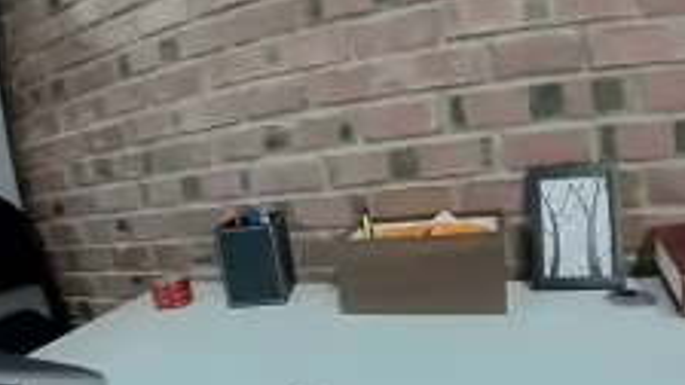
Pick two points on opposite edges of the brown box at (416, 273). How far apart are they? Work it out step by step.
Real span ≈ 19.4 cm
Edge pixels: (337, 273), (506, 273)
Span in the image = 506 - 337 = 169 px
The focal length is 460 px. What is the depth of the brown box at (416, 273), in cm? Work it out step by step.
Distance from the camera = focal length * real span / span in the image = 460 * 19.4 / 169 = 52.8 cm
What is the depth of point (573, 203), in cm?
52.7
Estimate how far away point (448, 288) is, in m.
0.512
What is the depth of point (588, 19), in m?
0.491
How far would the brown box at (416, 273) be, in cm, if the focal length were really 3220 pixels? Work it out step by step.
Distance from the camera = focal length * real span / span in the image = 3220 * 19.4 / 169 = 369.6 cm
